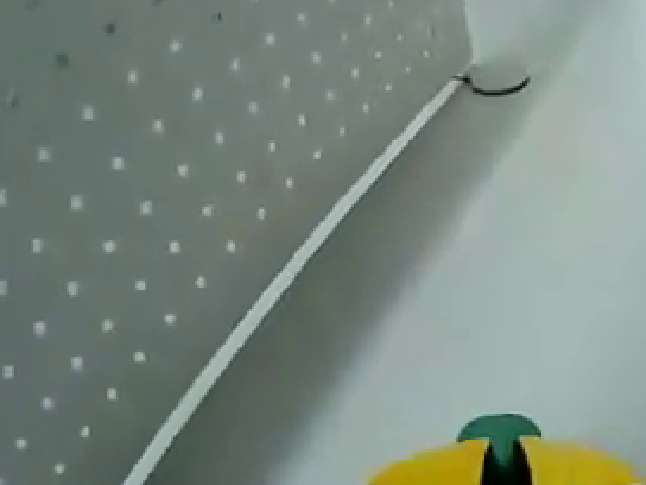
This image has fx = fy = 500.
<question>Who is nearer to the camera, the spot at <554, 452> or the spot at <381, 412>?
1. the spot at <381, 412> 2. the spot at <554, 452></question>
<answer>2.</answer>
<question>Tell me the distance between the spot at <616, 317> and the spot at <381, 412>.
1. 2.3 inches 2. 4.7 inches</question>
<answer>2.</answer>
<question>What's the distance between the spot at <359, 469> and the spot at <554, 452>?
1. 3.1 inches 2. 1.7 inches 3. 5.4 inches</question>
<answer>3.</answer>
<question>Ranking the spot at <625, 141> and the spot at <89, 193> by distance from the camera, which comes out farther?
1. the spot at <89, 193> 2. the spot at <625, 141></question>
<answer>2.</answer>
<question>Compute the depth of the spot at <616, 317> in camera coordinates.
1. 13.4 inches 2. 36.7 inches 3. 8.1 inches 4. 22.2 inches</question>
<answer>3.</answer>
